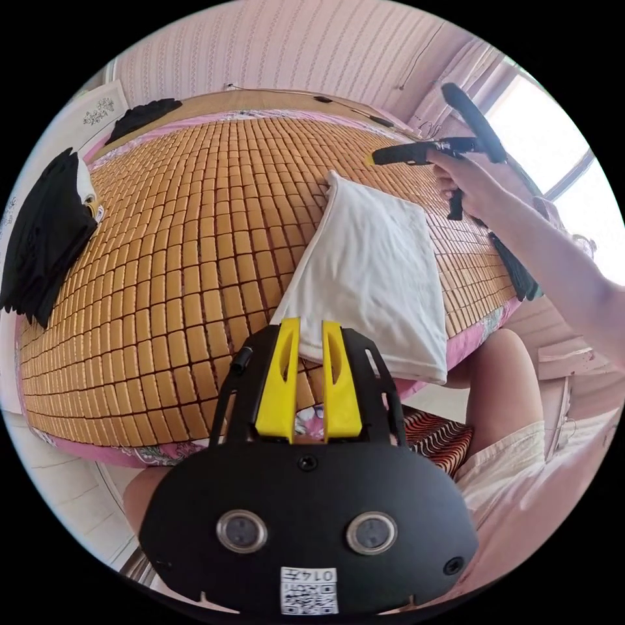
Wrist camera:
Query: What is the depth value of the white t-shirt @ (371, 260)?
Result: ~262 mm
Query: Say the depth of the bamboo mat @ (195, 227).
Result: ~220 mm
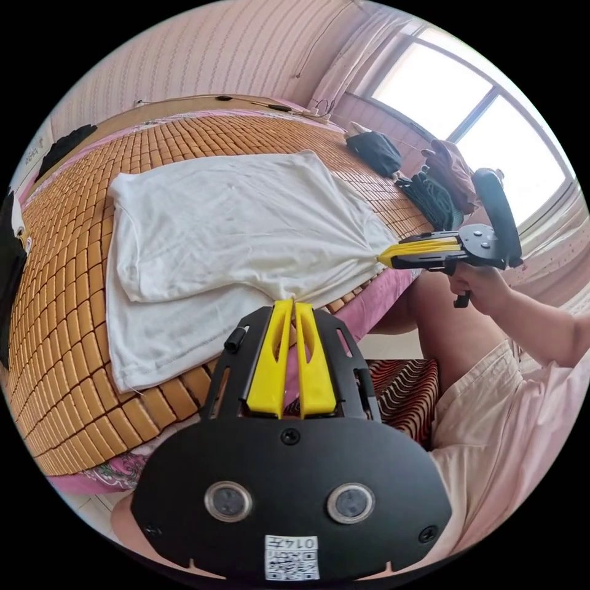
Query: What is the depth value of the white t-shirt @ (233, 227)?
Result: ~209 mm
Query: Say the depth of the point at (190, 269).
Result: ~164 mm
